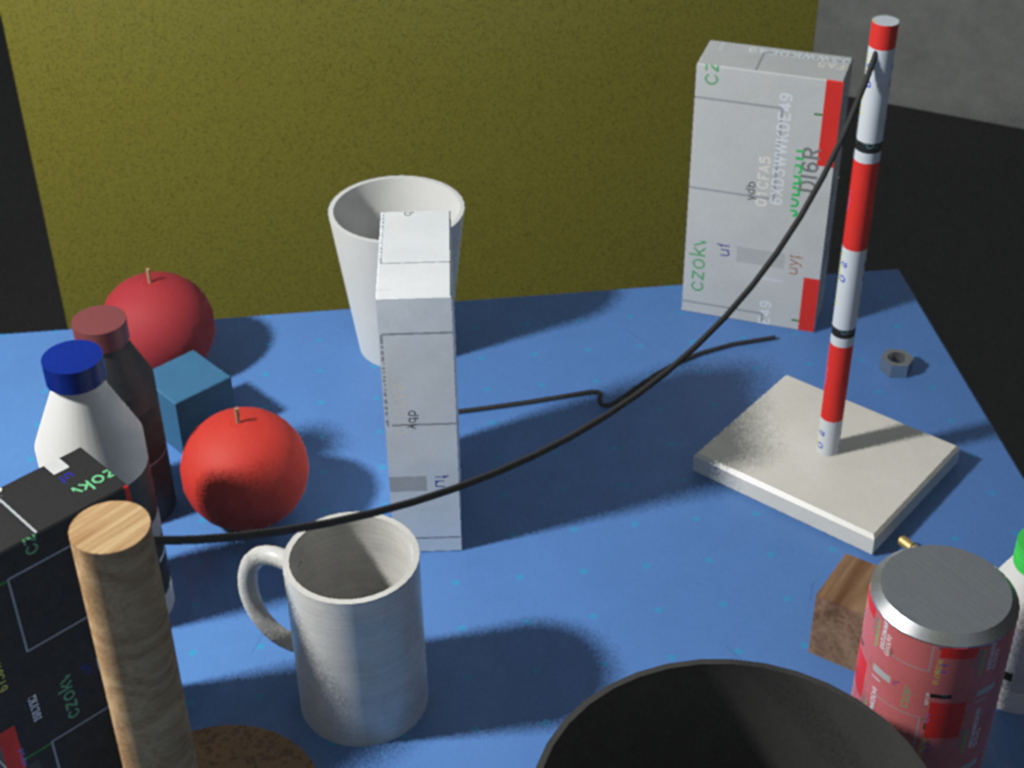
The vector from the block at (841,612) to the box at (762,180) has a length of 33.6 cm.
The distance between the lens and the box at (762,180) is 103.5 cm.
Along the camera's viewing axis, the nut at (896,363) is 104.1 cm out.
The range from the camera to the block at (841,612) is 81.4 cm.
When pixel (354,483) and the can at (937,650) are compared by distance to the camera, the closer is the can at (937,650).
